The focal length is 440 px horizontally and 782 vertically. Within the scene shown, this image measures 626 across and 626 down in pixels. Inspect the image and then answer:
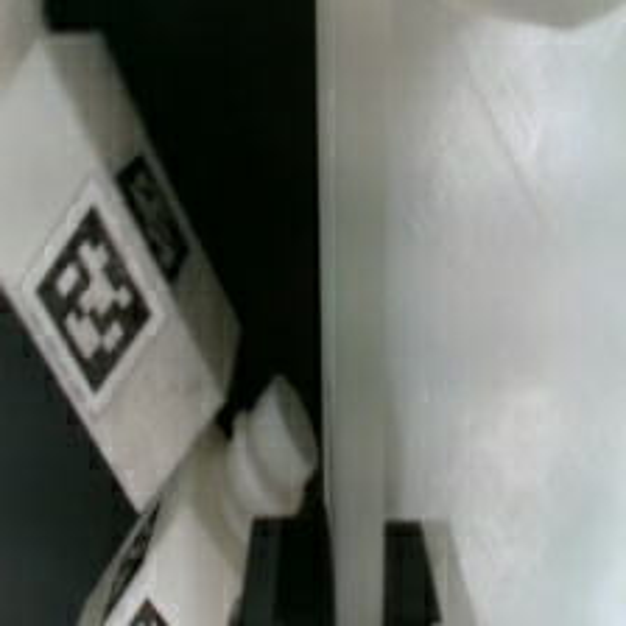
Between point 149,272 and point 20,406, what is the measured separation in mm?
73

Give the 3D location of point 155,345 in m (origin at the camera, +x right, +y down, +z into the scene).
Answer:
(-0.040, 0.005, 0.110)

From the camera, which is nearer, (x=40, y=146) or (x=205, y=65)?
(x=40, y=146)

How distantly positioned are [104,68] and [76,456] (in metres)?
0.07

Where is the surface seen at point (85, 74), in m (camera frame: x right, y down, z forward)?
(-0.057, -0.032, 0.108)

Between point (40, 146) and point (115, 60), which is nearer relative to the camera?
point (40, 146)

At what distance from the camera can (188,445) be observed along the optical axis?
11.5cm

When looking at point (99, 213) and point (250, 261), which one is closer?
point (99, 213)

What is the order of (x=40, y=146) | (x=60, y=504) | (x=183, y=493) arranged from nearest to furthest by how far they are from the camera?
(x=40, y=146)
(x=183, y=493)
(x=60, y=504)

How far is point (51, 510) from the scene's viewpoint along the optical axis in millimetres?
153

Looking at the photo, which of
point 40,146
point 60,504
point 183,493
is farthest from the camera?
point 60,504

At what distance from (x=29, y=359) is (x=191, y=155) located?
0.218ft

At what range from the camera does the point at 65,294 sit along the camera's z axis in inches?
4.21

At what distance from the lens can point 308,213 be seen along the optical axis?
135 mm

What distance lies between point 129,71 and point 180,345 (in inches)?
1.94

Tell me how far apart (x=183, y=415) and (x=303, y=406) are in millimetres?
45

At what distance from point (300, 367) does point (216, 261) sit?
33mm

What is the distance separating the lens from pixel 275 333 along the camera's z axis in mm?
142

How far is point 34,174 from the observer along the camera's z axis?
0.331ft

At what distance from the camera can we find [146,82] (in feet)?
0.41

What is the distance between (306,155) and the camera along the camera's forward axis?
5.18 inches

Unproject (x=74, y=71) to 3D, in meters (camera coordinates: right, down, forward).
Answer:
(-0.057, -0.031, 0.104)

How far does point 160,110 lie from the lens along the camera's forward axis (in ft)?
0.42
